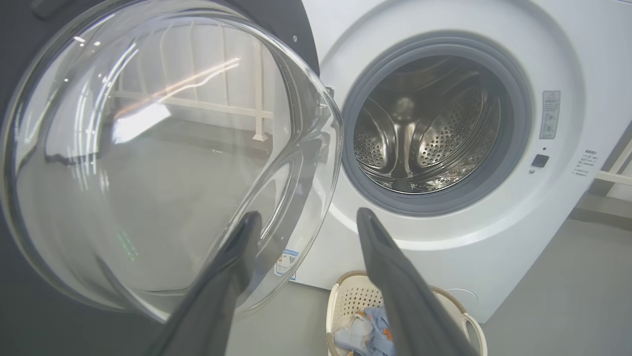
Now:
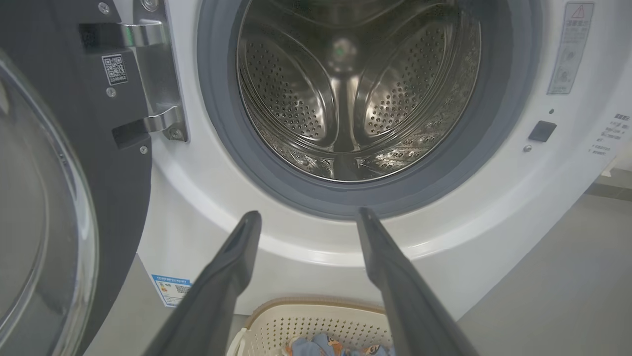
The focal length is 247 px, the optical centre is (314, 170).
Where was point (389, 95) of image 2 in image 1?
[438, 136]
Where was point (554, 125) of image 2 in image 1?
[547, 157]
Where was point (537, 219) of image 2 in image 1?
[546, 222]
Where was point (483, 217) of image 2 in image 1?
[507, 219]
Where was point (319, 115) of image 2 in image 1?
[382, 150]
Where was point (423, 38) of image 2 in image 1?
[465, 97]
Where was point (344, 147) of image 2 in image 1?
[400, 174]
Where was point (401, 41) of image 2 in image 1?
[448, 99]
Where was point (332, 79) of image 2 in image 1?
[395, 124]
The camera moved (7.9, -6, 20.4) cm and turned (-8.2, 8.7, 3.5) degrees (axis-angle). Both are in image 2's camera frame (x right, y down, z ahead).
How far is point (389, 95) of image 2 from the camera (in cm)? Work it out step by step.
Same point in image 1: (438, 136)
Lens distortion: small
With the camera's turn undone = (438, 136) rotated by (8.2, -8.7, -3.5) degrees = (394, 96)
Shift in x = 394 - 389 = 5 px, too small to triangulate
Depth ≈ 54.3 cm
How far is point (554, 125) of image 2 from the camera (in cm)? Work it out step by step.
Same point in image 1: (547, 157)
Lens distortion: too large to triangulate
Depth ≈ 24.5 cm
